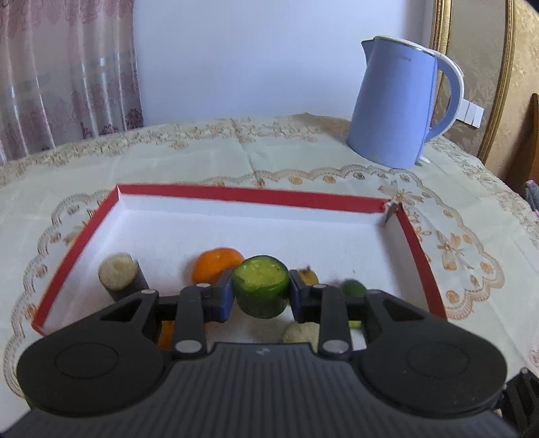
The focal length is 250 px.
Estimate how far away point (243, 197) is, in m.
0.256
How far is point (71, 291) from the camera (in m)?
0.165
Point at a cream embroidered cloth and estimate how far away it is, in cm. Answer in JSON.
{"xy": [478, 233], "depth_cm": 28.0}
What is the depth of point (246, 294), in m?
0.130
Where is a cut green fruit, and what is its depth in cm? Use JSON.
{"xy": [261, 279], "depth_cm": 13.3}
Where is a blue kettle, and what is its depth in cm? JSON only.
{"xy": [390, 126], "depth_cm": 37.3}
